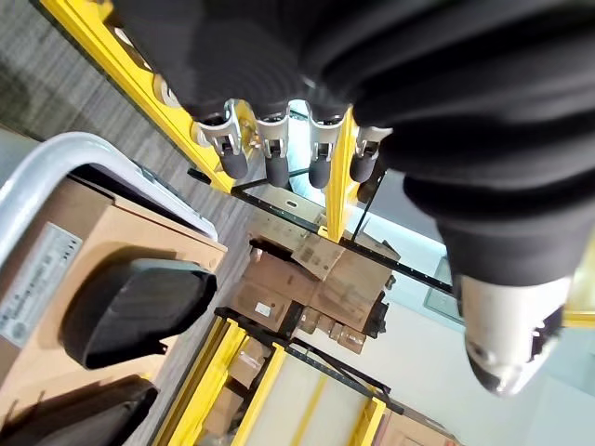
Q: What distance is the point at (273, 64) from the camera at? (Unit: centimetres)
A: 7.3 cm.
Q: What distance is the point at (490, 310) from the camera at? (Unit: centimetres)
A: 7.6 cm.
Q: What distance is the point at (347, 347) from the camera at? (Unit: centimetres)
A: 204.9 cm.
